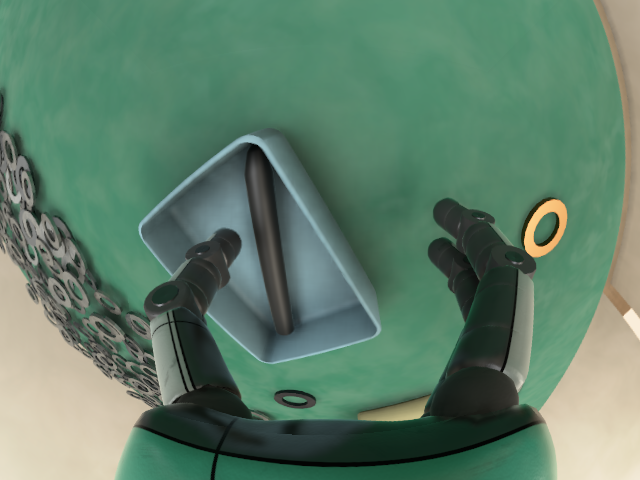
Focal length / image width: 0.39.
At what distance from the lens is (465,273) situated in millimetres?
97

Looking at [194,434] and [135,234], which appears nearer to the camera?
[194,434]

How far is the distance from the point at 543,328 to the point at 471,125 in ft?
0.901

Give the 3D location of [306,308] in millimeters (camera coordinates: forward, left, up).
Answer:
(191, 11, -54)

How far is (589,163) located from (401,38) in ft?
0.604

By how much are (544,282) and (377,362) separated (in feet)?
0.629

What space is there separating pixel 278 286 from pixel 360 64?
0.468 ft

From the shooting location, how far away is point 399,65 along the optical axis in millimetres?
105

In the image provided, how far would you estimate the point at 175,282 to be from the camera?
0.278 ft

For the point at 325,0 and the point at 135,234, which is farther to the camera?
the point at 135,234

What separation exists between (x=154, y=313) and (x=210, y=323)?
16.7 cm

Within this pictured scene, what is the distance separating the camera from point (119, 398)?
590mm

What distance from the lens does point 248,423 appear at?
3.4 centimetres

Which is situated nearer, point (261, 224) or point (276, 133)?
point (276, 133)

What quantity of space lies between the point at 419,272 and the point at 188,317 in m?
0.153

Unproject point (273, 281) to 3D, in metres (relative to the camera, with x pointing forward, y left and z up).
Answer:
(0.157, 0.030, -0.027)

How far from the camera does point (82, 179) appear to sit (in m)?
0.146

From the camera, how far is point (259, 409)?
331 mm

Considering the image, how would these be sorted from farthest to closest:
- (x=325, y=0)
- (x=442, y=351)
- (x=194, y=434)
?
(x=442, y=351), (x=325, y=0), (x=194, y=434)

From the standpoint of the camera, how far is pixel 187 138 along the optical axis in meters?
0.132

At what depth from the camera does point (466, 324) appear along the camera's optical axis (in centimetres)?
5.4

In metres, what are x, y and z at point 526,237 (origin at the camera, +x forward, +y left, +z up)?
(0.144, -0.158, 0.002)

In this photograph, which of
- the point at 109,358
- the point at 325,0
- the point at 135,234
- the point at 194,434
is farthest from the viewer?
the point at 109,358
